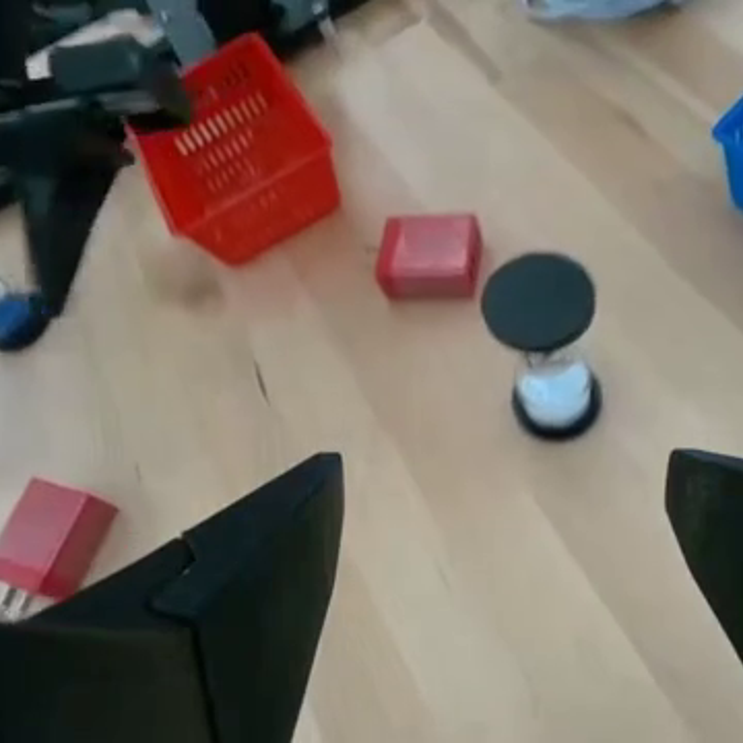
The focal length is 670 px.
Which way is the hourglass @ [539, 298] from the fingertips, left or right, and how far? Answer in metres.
Right 0.025 m.
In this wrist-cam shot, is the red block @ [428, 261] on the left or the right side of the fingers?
Left.
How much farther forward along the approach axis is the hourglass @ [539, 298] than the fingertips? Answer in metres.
0.169 m.
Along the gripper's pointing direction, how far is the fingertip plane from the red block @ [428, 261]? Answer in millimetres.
289 mm.
